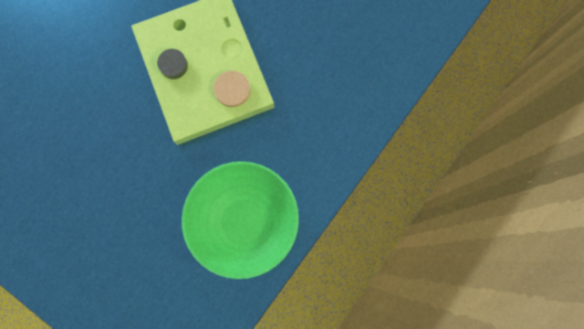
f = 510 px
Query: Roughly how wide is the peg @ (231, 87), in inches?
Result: About 2 in
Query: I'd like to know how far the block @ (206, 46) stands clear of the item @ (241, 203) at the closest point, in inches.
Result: About 3 in
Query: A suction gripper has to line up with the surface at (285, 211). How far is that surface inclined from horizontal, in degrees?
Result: About 56°
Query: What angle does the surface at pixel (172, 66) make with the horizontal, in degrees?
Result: About 0°
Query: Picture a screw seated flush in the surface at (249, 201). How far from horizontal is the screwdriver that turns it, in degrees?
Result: About 85°
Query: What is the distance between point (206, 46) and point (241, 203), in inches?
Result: About 9 in
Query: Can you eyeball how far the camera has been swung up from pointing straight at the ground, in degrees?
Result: About 11°
